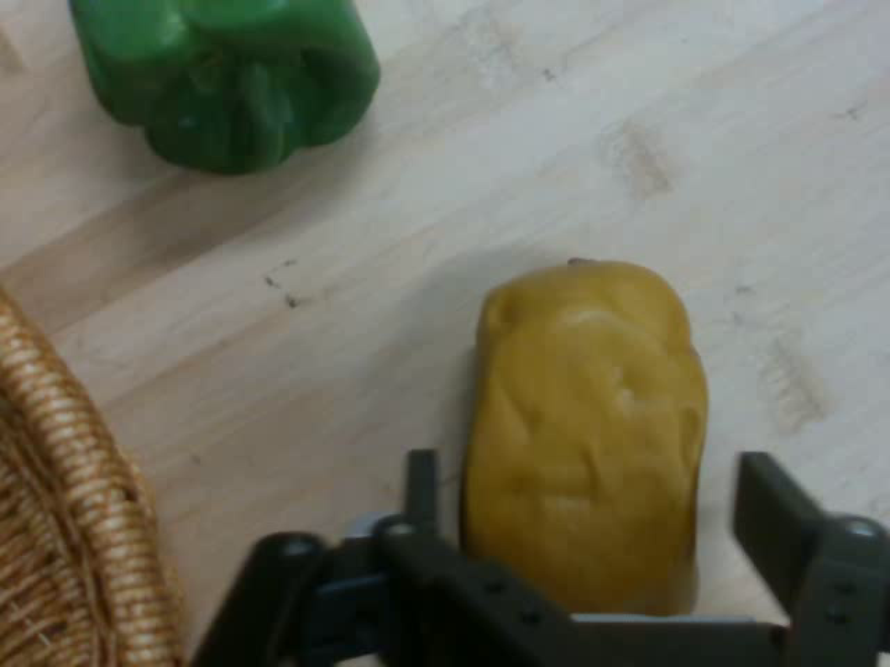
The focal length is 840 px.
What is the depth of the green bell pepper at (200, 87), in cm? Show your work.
Real size: about 6.4 cm
Edge pixels: (92, 87), (377, 87)
Apparent size = 377 - 92 = 285 px
Distance = focal length * real size / apparent size = 840 * 6.4 / 285 = 18.9 cm
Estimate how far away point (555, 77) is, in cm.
23.4
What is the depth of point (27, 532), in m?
0.224
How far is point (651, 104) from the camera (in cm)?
23.2
